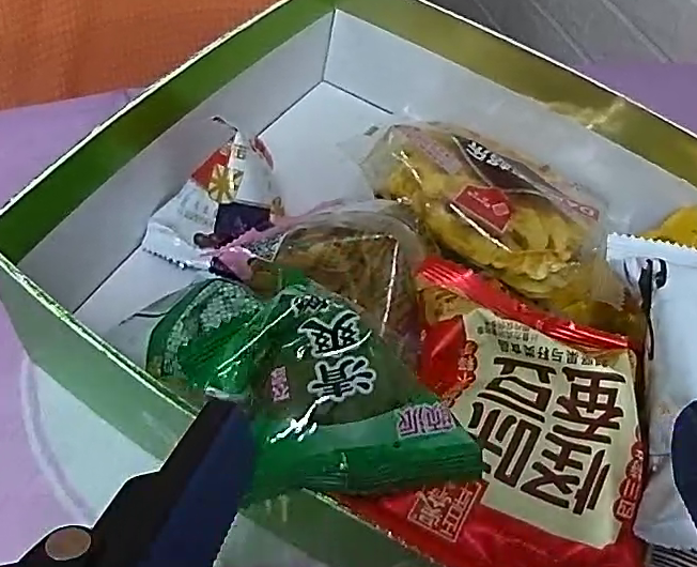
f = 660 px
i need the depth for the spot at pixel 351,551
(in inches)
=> Roughly 6.5 inches
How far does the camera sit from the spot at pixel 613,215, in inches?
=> Roughly 11.6 inches
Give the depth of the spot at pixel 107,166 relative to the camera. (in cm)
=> Roughly 21.1 centimeters
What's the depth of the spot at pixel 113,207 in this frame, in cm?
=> Roughly 22.7 centimeters
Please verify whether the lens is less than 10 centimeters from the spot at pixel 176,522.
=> Yep
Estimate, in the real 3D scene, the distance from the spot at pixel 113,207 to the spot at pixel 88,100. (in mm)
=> Roughly 108 millimeters
